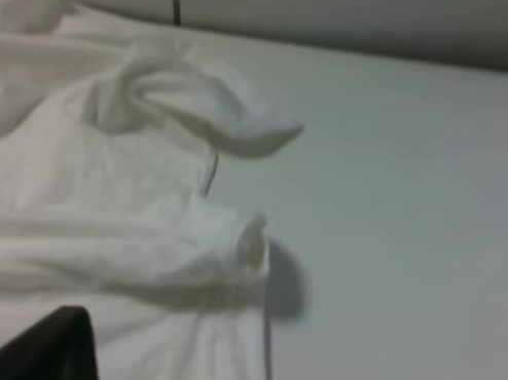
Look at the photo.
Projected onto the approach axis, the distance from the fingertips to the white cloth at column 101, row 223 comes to 12.6 in.
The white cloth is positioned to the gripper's left.
